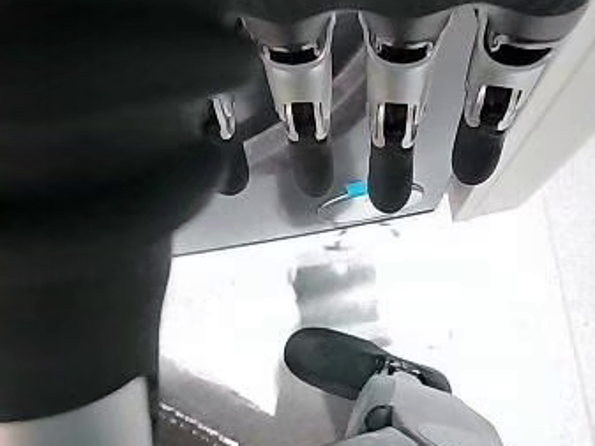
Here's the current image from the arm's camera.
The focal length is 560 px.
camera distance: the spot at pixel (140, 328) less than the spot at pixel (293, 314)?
Yes.
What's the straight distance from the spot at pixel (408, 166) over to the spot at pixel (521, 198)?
Approx. 475 mm.
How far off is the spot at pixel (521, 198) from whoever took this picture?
Approx. 612 mm.
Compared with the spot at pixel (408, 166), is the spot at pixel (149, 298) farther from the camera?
No.
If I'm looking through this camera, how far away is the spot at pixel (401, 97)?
Approx. 162 mm.
